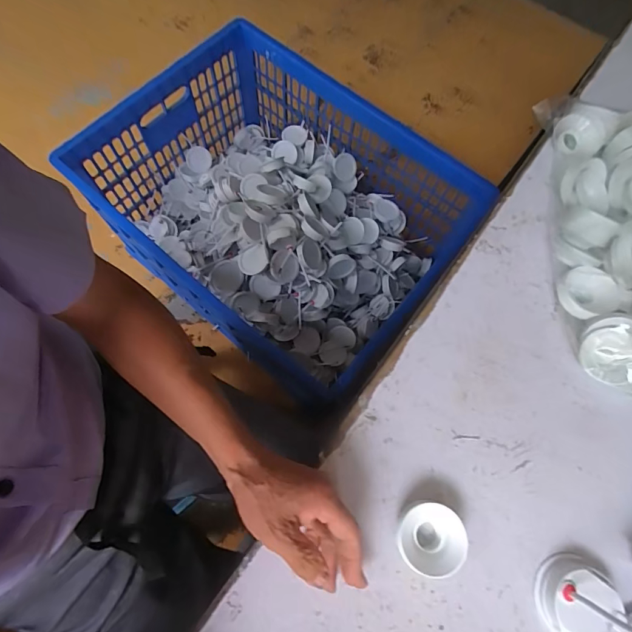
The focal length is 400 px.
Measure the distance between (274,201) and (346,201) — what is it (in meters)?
0.31

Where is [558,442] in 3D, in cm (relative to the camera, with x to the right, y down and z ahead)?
(24.7, 12.9, 41.1)

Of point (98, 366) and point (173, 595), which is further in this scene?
point (173, 595)

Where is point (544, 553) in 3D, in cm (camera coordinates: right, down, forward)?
(21.3, 22.2, 37.8)

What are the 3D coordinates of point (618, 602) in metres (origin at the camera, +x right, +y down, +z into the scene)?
(0.260, 0.246, 0.349)

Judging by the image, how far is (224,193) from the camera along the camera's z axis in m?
1.01

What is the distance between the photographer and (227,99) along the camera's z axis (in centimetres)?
121.6

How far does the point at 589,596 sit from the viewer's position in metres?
0.34

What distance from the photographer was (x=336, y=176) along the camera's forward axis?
3.765 ft

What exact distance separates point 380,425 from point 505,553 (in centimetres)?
15.9

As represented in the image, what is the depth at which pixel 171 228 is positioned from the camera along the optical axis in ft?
3.81

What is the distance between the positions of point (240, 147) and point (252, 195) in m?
0.48

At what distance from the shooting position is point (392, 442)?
400 mm

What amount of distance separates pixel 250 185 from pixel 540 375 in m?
0.79

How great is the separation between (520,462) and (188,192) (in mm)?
1110

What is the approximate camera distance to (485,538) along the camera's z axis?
37.9cm

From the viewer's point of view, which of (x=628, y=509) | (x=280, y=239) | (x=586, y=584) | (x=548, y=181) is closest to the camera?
(x=586, y=584)

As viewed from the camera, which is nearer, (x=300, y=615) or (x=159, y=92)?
(x=300, y=615)

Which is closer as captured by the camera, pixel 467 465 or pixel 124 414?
pixel 467 465

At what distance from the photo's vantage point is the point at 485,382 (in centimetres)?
42.7

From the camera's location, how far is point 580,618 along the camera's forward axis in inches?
13.53

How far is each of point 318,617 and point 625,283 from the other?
0.46 metres

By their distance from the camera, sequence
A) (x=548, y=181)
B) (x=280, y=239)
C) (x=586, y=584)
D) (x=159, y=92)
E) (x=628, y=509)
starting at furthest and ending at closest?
(x=159, y=92)
(x=280, y=239)
(x=548, y=181)
(x=628, y=509)
(x=586, y=584)
